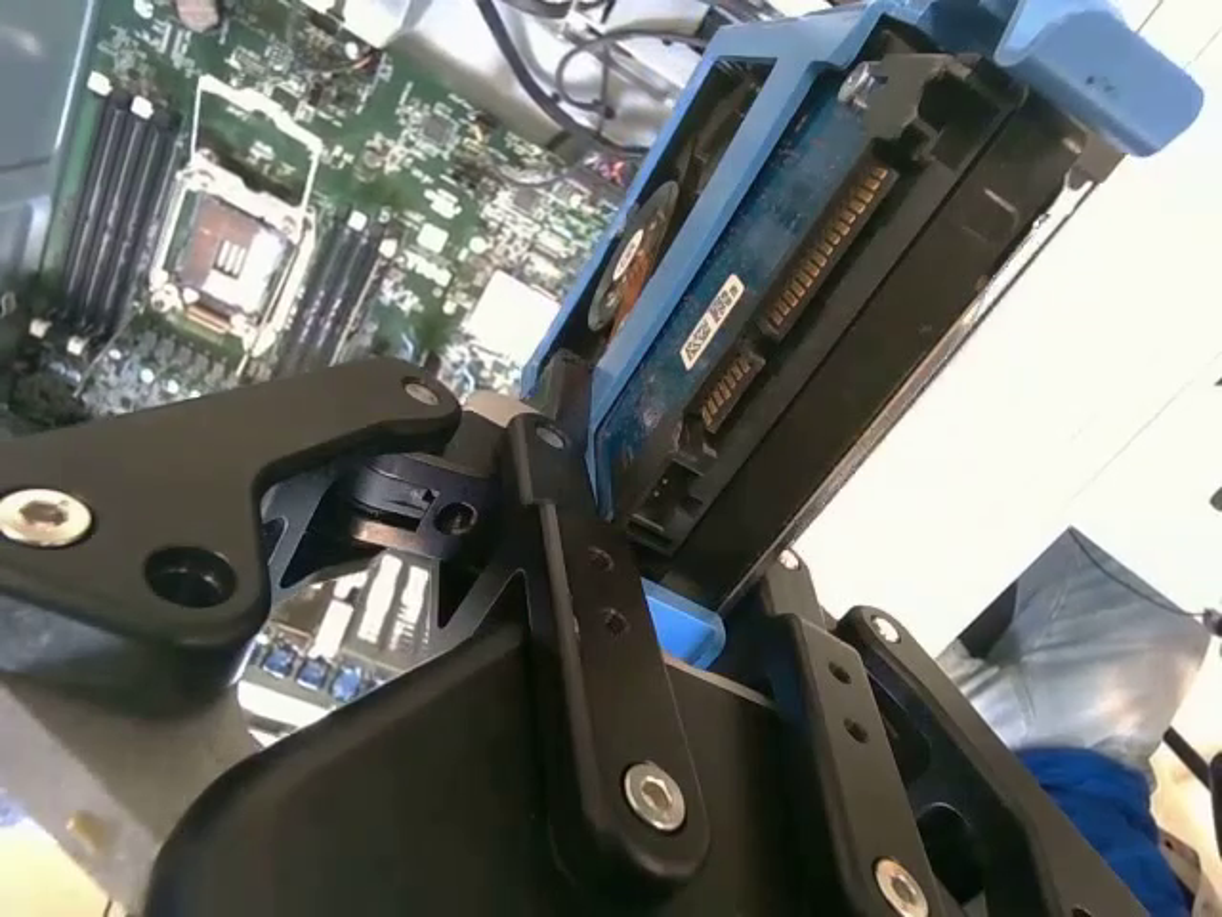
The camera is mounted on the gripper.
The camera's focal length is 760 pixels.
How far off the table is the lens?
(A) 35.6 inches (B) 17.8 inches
B

